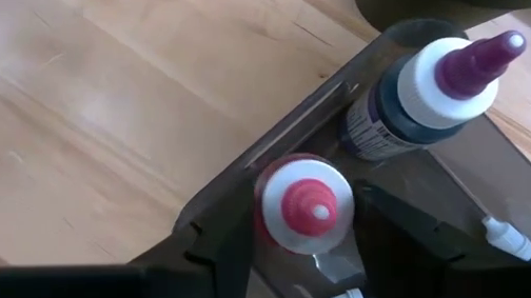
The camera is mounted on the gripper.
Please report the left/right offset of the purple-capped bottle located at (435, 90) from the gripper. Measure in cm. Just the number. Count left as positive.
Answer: -3.8
